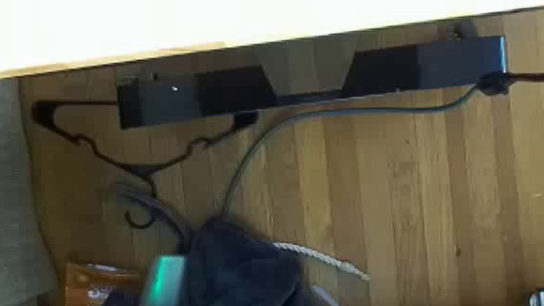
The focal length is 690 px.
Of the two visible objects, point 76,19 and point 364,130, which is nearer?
point 76,19

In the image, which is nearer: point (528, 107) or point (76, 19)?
point (76, 19)

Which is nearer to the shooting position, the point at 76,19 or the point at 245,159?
the point at 76,19

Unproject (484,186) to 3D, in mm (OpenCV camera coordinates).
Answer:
(379, 61, 1250)

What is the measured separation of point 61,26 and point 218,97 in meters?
0.653

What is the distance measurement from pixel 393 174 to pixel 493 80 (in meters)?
0.260

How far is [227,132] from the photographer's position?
1.270 metres

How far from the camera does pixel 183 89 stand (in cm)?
116.6

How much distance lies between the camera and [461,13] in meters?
0.516

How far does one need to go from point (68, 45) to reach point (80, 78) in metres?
0.807

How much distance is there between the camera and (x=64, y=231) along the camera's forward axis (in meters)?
1.277

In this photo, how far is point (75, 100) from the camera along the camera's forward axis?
1.288m

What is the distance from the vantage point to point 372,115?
1.258 m

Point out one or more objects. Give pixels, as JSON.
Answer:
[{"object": "black hanger", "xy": [148, 167]}]

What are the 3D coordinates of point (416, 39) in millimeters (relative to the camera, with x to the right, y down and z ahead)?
(253, -196, 1246)

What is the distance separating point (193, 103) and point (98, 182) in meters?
0.262

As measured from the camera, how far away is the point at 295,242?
1.254 meters

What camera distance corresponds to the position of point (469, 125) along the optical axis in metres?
1.254
